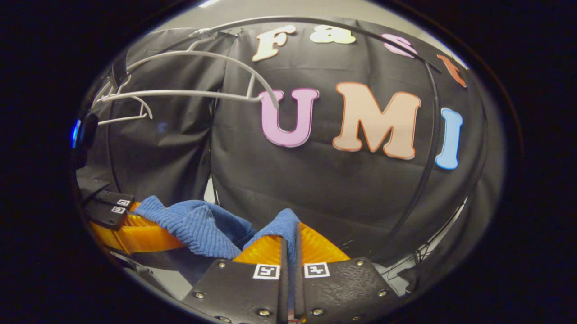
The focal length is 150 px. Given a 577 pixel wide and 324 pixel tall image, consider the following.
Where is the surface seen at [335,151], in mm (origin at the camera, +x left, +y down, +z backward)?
(-186, -65, -556)

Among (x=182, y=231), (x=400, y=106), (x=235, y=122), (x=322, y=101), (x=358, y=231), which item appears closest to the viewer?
(x=182, y=231)

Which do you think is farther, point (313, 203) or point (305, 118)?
point (313, 203)

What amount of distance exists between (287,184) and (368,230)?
1.619 ft

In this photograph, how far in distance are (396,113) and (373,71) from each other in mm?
216

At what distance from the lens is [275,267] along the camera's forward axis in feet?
0.206

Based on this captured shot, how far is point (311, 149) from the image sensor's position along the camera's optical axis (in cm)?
60.0

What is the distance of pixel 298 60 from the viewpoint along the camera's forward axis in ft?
1.645

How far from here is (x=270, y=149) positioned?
0.693m

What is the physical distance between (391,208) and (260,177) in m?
0.678

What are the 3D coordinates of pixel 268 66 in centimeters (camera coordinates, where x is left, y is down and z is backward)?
(10.8, -58.4, -57.0)

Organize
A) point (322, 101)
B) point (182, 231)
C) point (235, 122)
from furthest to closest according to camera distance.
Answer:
point (235, 122), point (322, 101), point (182, 231)

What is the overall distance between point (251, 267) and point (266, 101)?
728 mm

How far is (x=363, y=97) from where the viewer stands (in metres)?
0.425

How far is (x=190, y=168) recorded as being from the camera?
755 millimetres

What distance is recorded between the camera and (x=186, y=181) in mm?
746

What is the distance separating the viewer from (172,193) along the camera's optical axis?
2.146 ft

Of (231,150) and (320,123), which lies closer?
(320,123)

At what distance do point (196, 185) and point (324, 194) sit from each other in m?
0.823

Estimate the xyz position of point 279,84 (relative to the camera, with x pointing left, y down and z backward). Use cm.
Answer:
(5.0, -43.9, -58.2)

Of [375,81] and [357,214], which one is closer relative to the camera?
[375,81]

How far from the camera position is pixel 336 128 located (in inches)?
20.76

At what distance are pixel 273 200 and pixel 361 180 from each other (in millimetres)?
464
